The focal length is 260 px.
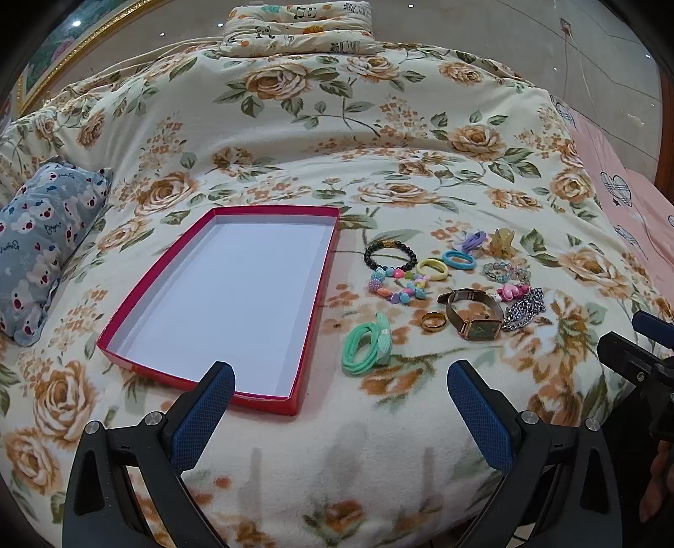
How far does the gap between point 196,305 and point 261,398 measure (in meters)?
0.16

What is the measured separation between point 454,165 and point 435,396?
0.62 metres

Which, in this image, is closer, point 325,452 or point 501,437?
point 501,437

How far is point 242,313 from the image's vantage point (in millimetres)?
246

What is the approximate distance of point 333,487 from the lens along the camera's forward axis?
0.405 feet

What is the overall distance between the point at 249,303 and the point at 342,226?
192mm

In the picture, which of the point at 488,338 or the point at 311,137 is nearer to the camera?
the point at 488,338

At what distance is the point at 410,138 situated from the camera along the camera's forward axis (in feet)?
1.97

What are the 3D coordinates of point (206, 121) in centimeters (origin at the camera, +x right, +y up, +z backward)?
(-33.8, 41.9, -48.9)

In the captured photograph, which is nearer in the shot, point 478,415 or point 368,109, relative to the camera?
point 478,415

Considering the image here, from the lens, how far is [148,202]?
0.50 metres

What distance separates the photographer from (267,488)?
122 millimetres

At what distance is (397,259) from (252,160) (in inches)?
18.97

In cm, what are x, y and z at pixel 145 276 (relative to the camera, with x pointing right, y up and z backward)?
(-23.3, 1.4, -24.6)

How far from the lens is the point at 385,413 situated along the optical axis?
156 mm

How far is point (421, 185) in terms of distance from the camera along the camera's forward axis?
485 millimetres

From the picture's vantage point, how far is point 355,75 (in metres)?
0.52
